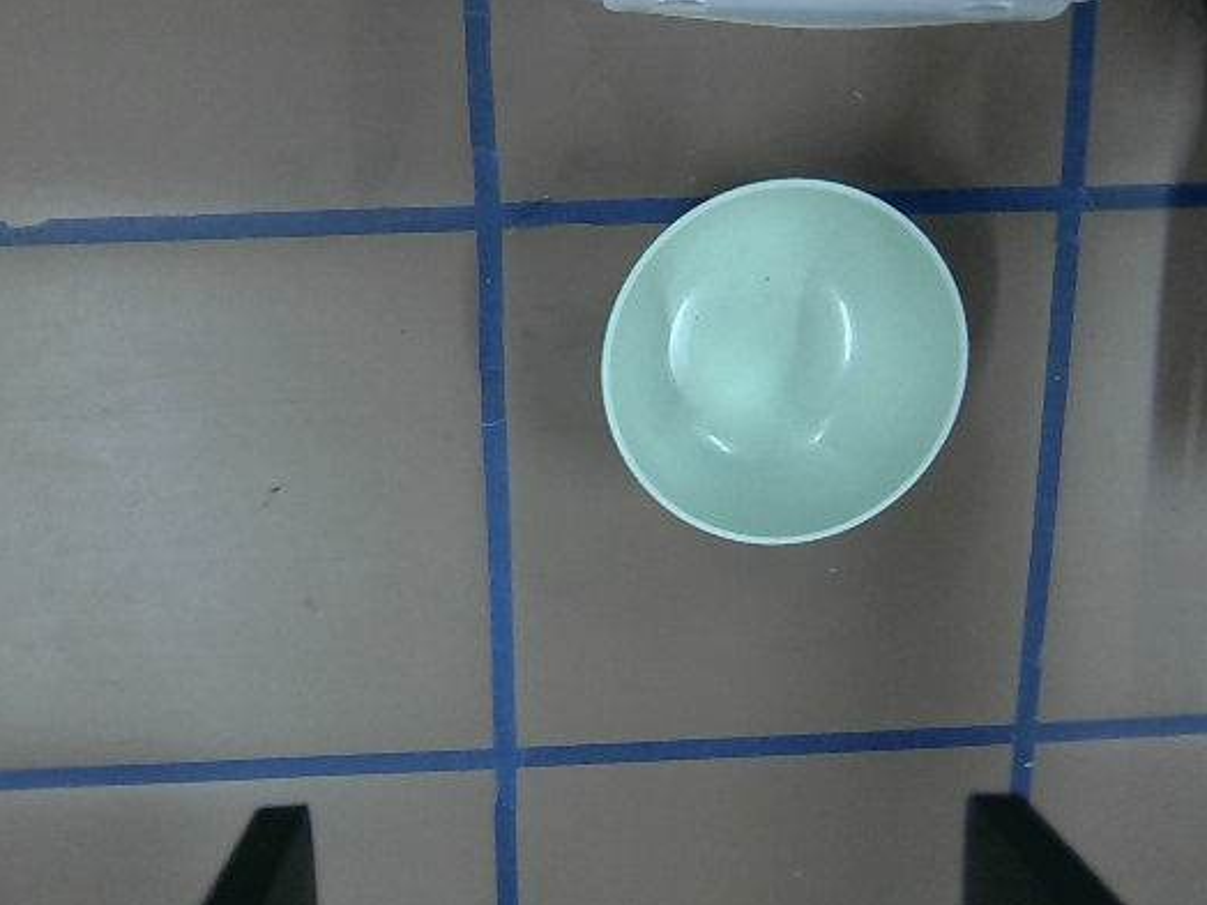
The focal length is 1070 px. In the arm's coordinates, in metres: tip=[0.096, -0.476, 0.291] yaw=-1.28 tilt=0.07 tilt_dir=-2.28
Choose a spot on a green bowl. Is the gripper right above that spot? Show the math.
Green bowl: at (786, 367)
Where the gripper would land: (559, 465)
Offset right in the image ≈ 0.093 m
Offset up in the image ≈ 0.040 m
Image right, in the arm's axes = (cos(yaw), sin(yaw)) = (cos(-1.28), sin(-1.28)) = (0.287, -0.958)
Image up, in the arm's axes = (-sin(yaw), cos(yaw)) = (0.958, 0.287)
Move = offset right × image right + offset up × image up = 0.093 × (0.287, -0.958) + 0.040 × (0.958, 0.287) = (0.065, -0.078) m
Goal = tip + move = (0.096, -0.476) + (0.065, -0.078) = (0.161, -0.554) m
Distance to move = √(0.065² + (-0.078)²) = 0.102 m
Lined up (within 0.02 m)? 0.102 ≥ 0.02, so no
